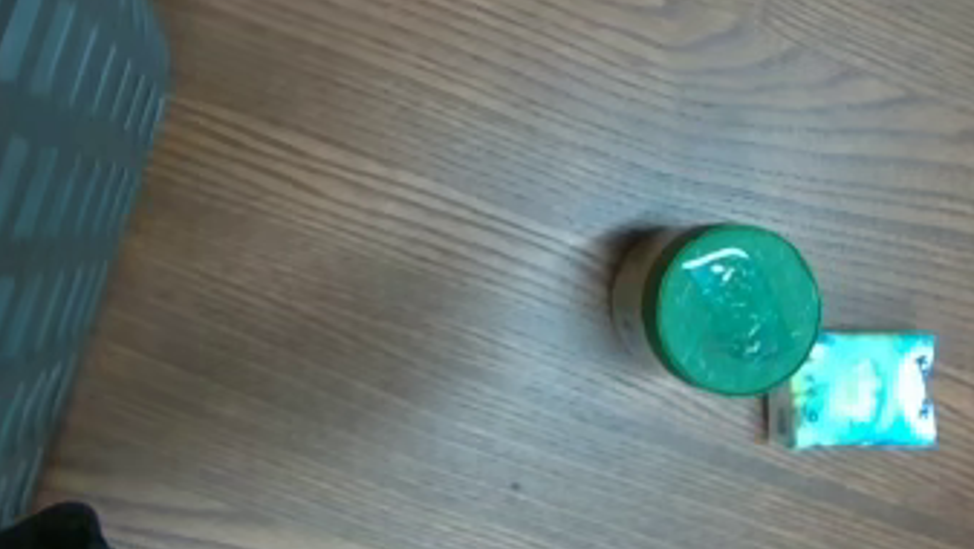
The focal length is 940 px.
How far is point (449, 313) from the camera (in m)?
0.420
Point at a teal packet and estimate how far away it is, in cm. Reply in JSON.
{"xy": [854, 400], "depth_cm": 41.6}
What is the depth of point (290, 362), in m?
0.409
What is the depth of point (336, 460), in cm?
41.1
